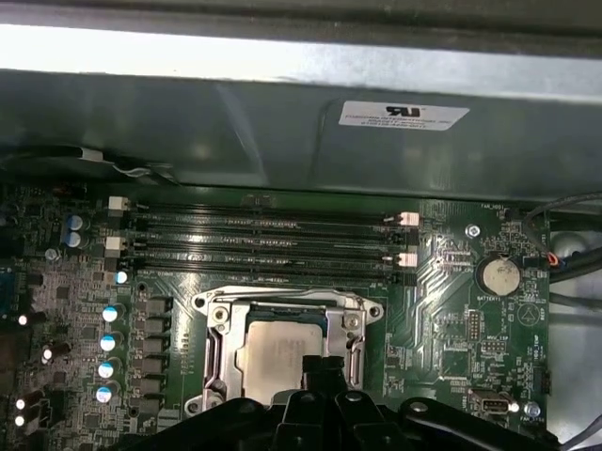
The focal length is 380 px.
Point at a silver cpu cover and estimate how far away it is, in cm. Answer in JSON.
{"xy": [261, 329], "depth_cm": 19.2}
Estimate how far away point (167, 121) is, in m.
0.11
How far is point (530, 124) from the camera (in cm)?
9.6
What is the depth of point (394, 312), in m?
0.20
